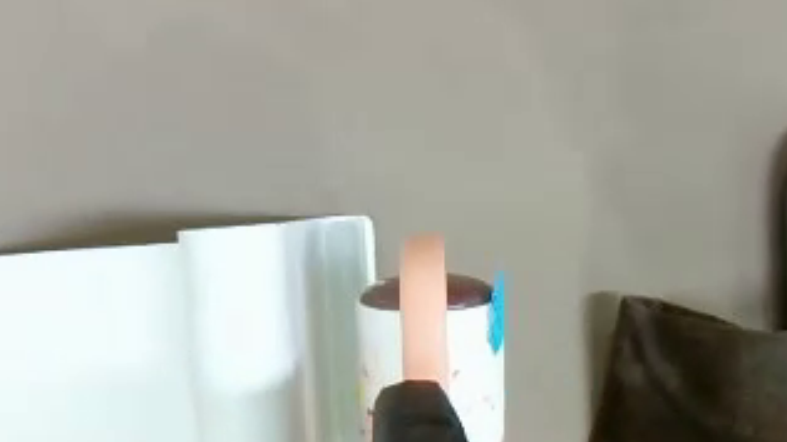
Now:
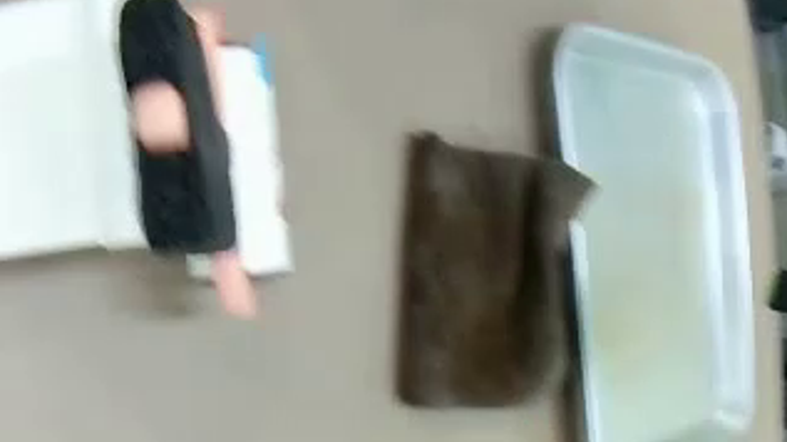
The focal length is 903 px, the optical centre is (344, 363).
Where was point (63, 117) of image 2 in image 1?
[161, 437]
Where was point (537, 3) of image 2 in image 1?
[784, 96]
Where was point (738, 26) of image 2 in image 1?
out of view
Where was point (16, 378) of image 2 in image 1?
out of view
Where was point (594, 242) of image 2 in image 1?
out of view
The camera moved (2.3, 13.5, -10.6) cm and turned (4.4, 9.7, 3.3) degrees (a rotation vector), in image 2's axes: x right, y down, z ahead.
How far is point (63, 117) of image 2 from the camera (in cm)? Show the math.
In image 1: (161, 437)
Lens distortion: too large to triangulate
Depth by eye ≈ 32.7 cm
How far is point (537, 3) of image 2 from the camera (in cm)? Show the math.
In image 1: (784, 96)
Lens distortion: too large to triangulate
Depth by eye ≈ 61.6 cm
